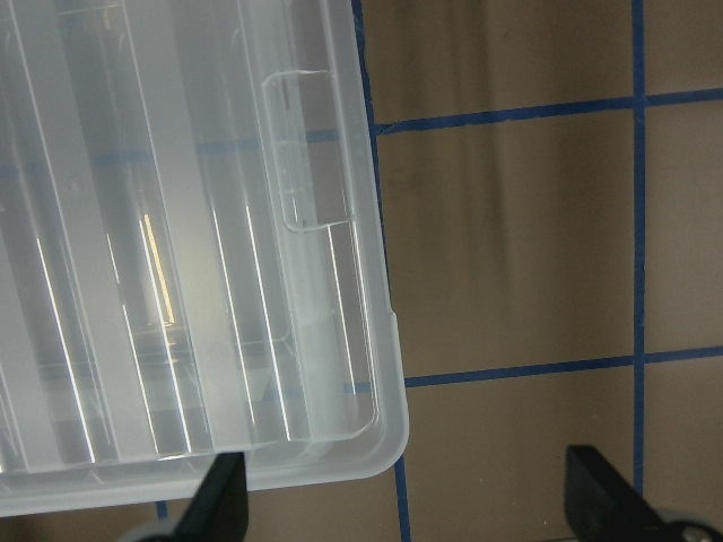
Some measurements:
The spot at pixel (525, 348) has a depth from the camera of 19.8 in.
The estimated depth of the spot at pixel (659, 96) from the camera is 18.0 in.
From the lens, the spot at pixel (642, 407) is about 20.3 in away.
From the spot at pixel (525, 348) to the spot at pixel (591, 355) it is 2.5 in.
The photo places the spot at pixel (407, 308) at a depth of 19.4 in.
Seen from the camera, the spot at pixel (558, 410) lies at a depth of 20.3 in.
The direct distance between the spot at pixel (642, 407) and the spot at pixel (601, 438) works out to 2.0 in.
